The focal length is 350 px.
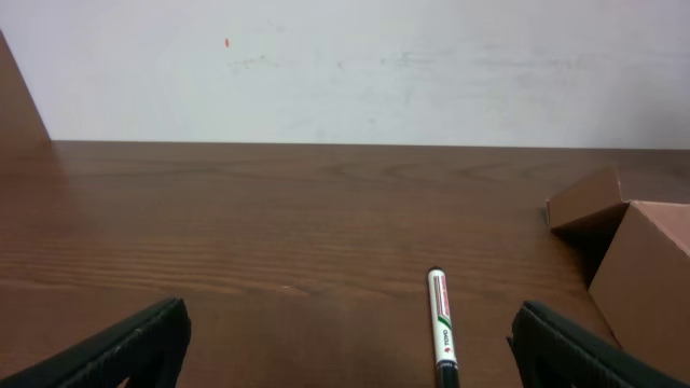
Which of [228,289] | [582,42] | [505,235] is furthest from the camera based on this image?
[582,42]

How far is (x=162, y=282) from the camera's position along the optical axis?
0.34 meters

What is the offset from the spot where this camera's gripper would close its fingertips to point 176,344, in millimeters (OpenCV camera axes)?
(-46, 7, 0)

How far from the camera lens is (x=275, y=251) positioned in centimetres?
37.8

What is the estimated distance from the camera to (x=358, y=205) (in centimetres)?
45.4

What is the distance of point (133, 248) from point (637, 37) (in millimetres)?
718

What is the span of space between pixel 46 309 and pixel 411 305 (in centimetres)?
32.7

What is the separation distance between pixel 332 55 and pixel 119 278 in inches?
15.93

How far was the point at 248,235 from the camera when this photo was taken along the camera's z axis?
402 mm

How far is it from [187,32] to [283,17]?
0.497ft

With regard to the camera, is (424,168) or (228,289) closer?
(228,289)

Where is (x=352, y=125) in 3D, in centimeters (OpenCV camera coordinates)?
(0.8, -11.7, 59.1)

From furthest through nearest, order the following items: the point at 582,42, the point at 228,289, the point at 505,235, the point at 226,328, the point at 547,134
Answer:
1. the point at 547,134
2. the point at 582,42
3. the point at 505,235
4. the point at 228,289
5. the point at 226,328

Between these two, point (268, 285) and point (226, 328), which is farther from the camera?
point (268, 285)

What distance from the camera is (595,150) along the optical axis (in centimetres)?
59.4

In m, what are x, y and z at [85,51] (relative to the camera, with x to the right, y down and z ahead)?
(-0.417, -0.229, 0.552)

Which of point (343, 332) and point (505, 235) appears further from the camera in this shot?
point (505, 235)

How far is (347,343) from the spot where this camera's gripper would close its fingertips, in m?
0.20

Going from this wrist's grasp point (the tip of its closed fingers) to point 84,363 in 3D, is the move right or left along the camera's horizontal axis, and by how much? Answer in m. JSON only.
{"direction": "left", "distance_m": 0.046}

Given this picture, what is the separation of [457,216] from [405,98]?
0.23 meters

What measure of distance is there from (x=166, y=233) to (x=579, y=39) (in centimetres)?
61.6

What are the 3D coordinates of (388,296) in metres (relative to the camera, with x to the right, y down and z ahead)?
(0.038, 0.094, 0.323)

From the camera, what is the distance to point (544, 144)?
591 millimetres

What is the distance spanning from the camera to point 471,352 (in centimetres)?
27.3

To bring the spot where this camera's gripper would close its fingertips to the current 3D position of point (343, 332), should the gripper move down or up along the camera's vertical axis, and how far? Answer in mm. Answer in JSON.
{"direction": "down", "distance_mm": 80}

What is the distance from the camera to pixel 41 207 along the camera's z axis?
0.46m

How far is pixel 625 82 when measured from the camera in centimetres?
52.8
